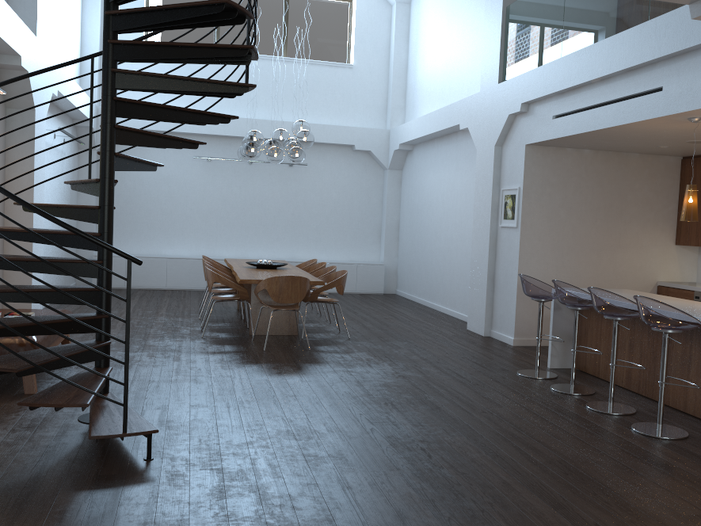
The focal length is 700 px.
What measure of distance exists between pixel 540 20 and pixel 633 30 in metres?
2.03

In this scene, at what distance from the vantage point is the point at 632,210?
899 cm

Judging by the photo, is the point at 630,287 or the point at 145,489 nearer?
the point at 145,489

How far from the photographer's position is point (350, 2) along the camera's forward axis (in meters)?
14.5

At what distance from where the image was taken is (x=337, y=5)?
14.5m

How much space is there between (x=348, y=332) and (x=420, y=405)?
10.4 ft

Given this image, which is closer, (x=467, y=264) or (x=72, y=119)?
(x=467, y=264)

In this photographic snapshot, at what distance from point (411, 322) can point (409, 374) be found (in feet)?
12.0

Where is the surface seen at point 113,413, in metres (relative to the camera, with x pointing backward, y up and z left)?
(-4.48, -0.95, 1.50)

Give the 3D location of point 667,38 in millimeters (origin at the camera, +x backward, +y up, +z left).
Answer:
(-5881, 1902, -2683)

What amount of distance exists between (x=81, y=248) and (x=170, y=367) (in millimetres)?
2085

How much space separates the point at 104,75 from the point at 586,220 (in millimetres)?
6224

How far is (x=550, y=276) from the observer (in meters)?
8.79

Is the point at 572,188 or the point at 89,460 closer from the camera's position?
the point at 89,460

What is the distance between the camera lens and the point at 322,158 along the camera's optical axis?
14.3m

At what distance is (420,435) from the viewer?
487cm

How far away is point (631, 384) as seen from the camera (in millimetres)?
6471

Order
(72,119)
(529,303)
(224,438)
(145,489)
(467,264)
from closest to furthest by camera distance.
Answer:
1. (145,489)
2. (224,438)
3. (529,303)
4. (467,264)
5. (72,119)

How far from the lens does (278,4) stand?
46.7 feet

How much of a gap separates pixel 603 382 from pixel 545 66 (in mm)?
3604

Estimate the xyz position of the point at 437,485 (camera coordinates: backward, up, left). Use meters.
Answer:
(-3.94, -1.25, -0.49)

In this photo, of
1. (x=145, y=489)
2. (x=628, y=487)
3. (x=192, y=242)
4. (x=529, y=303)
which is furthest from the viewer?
(x=192, y=242)

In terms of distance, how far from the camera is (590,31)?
282 inches
